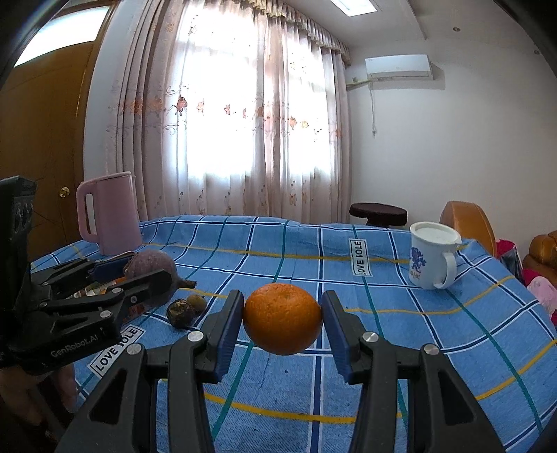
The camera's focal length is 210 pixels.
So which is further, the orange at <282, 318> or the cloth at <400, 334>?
the cloth
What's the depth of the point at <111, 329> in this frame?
7.9 cm
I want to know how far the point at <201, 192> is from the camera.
125.4 cm
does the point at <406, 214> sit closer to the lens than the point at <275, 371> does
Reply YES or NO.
NO
